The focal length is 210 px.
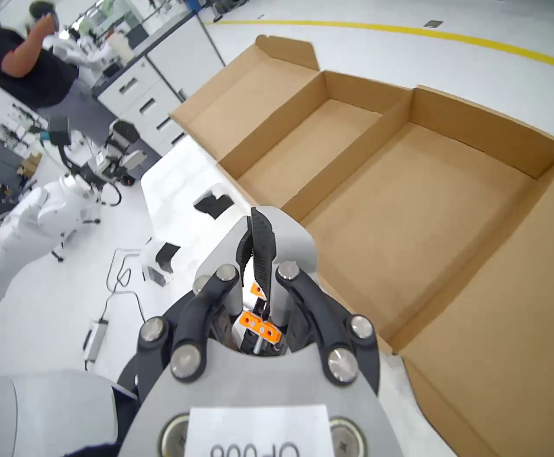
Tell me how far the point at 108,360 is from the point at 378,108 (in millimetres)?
1957

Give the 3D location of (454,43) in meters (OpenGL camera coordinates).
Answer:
(1.310, 1.356, -1.326)

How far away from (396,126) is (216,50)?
131.4cm

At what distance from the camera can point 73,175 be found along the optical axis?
15.52 inches

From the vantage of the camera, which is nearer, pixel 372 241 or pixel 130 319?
pixel 372 241

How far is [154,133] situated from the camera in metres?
1.244

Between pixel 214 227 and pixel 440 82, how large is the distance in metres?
1.730

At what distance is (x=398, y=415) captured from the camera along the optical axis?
224 mm

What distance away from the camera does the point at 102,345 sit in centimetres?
136.6

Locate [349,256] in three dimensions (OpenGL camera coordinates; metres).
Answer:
(0.109, -0.045, -0.320)

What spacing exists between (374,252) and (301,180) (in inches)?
7.63

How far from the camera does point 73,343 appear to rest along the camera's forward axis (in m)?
1.455

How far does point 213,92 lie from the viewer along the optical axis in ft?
1.784

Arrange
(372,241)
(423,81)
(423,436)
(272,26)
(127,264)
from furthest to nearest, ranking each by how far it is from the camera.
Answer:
(272,26) > (127,264) > (423,81) > (372,241) > (423,436)

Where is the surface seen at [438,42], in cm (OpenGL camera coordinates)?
(122.3, 139.5, -138.1)

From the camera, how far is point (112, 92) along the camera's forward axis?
1013 mm

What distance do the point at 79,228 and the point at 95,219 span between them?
0.958 feet

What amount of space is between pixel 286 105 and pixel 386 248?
1.181ft

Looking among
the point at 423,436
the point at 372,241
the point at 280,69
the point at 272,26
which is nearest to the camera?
the point at 423,436

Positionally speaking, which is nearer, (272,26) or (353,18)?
(353,18)

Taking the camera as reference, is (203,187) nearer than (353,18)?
Yes

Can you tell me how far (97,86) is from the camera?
1.012 metres

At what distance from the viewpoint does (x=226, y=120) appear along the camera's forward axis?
0.492 metres
